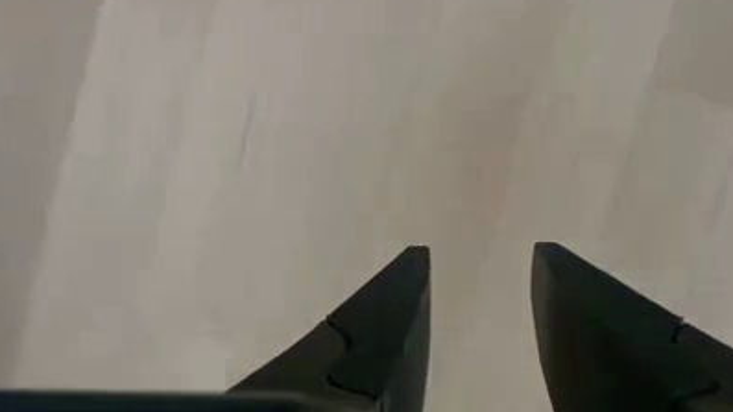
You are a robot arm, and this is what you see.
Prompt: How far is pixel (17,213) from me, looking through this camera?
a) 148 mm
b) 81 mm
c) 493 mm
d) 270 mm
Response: d

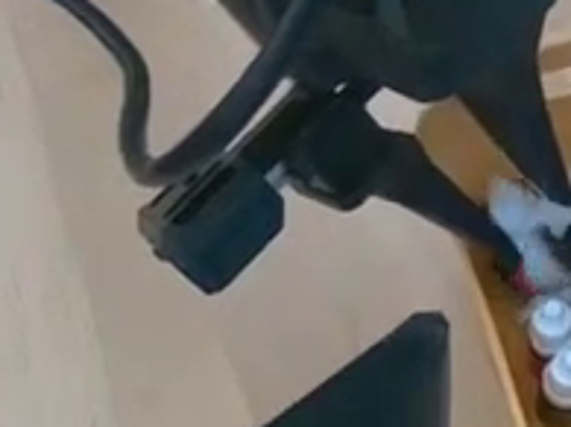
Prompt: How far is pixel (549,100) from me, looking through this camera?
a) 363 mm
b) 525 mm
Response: a

